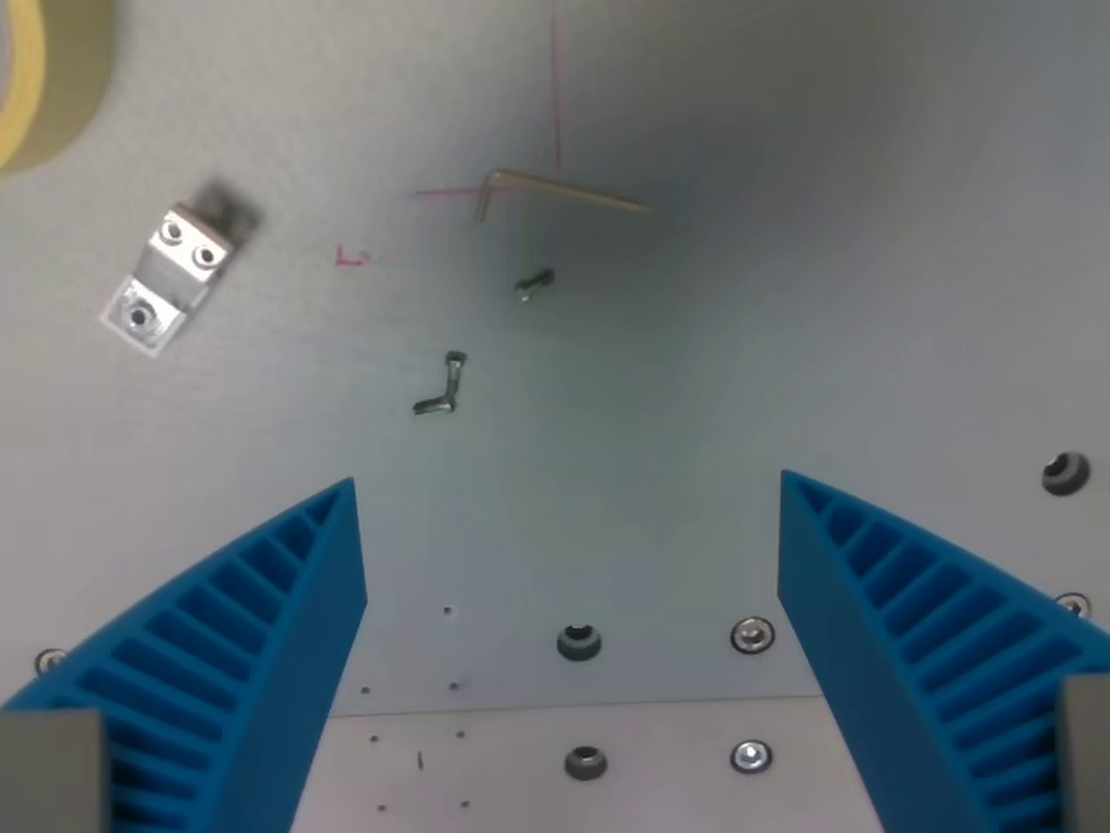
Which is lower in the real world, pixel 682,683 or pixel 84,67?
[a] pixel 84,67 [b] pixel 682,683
b
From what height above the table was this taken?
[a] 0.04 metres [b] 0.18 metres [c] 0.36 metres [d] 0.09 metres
c
